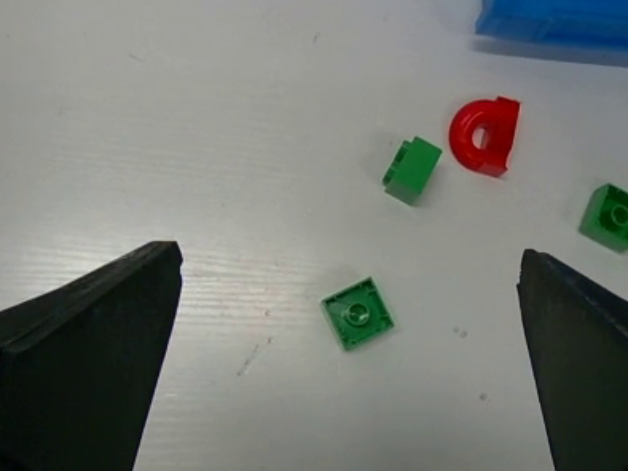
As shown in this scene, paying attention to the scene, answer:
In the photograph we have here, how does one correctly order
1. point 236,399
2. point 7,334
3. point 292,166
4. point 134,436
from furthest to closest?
1. point 292,166
2. point 236,399
3. point 134,436
4. point 7,334

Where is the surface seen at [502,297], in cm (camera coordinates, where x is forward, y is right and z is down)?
(38.8, 11.9, 3.9)

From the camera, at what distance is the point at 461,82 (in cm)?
41.0

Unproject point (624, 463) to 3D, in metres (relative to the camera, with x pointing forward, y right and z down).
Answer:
(0.086, 0.044, 0.032)

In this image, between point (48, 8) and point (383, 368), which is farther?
point (48, 8)

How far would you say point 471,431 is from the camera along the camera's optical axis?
1.226ft

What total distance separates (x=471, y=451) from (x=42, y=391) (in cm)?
32.5

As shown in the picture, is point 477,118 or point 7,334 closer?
point 7,334

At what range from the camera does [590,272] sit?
0.39 meters

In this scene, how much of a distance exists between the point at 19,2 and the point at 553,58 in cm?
35.5

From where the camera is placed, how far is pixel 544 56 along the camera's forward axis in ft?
1.37

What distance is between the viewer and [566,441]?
0.368ft

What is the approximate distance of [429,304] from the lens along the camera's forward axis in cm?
38.5

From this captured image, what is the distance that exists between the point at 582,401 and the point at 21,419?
0.09 meters

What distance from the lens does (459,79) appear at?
0.41 metres

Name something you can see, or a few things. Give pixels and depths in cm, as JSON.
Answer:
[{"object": "loose green brick", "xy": [359, 313], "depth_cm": 37.0}]

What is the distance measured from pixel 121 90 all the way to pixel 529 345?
0.33m

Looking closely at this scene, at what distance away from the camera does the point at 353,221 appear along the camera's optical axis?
15.37 inches
